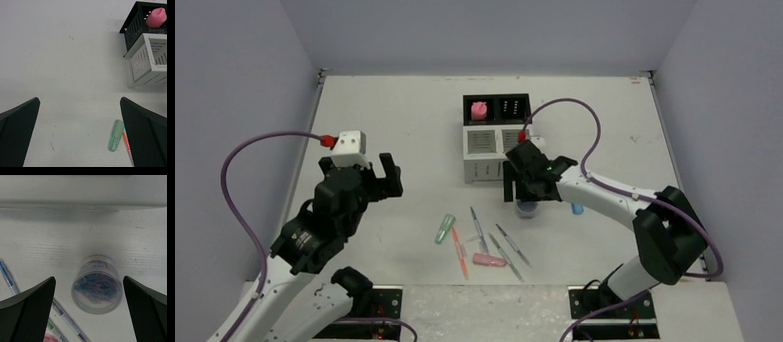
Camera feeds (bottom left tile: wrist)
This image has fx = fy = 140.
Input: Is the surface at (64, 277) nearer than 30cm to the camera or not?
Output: yes
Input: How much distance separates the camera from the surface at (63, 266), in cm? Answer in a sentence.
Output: The surface at (63, 266) lies at roughly 20.4cm from the camera.
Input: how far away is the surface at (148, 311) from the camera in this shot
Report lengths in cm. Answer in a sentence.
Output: In camera coordinates, the surface at (148, 311) has a depth of 8.5cm.
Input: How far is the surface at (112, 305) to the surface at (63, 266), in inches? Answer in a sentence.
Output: The distance of the surface at (112, 305) from the surface at (63, 266) is about 3.5in.
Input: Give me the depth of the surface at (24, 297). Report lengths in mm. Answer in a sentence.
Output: The surface at (24, 297) sits 90mm from the camera.
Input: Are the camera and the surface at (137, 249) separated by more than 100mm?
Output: yes
